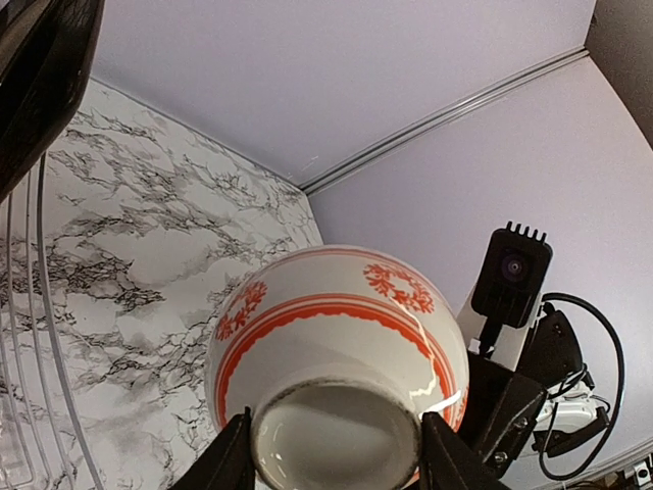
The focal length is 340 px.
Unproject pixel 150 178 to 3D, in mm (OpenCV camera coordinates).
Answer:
(-252, -101, 422)

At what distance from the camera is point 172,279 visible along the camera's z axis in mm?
389

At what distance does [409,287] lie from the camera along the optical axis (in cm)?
11.9

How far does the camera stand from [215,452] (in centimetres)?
6.9

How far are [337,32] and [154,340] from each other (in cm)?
53.4

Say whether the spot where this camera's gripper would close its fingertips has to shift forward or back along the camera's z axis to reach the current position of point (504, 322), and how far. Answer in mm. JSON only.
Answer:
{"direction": "forward", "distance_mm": 86}

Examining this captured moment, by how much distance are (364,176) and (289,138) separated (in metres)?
0.27

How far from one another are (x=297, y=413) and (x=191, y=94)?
58.0 centimetres

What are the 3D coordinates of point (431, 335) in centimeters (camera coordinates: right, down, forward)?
(3.2, 2.7, 10.8)

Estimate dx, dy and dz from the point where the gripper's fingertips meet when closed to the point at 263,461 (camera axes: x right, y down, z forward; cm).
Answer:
(-2.1, 0.7, -0.9)

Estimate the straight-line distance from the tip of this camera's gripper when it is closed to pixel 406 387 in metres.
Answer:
0.03

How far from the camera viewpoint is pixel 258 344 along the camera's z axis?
10.1cm

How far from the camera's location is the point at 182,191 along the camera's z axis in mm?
474

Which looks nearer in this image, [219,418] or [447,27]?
[219,418]

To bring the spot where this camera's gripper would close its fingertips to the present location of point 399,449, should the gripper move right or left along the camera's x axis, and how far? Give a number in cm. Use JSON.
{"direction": "right", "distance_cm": 1.8}

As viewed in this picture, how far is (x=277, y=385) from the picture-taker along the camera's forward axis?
0.09m

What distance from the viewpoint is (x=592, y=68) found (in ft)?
2.25

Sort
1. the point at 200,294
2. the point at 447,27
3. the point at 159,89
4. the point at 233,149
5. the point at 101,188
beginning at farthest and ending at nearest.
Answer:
the point at 233,149, the point at 447,27, the point at 159,89, the point at 200,294, the point at 101,188

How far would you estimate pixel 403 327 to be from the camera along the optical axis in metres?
0.10

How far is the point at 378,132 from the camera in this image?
0.84 m

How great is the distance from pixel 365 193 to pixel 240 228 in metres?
0.44

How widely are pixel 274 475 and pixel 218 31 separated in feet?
1.76

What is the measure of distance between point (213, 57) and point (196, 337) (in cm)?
41.6

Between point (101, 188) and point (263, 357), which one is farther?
point (101, 188)

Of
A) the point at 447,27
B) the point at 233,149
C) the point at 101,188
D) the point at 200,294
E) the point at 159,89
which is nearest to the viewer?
the point at 101,188

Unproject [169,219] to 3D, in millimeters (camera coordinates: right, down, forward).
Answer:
(-220, -43, 428)

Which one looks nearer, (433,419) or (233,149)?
(433,419)
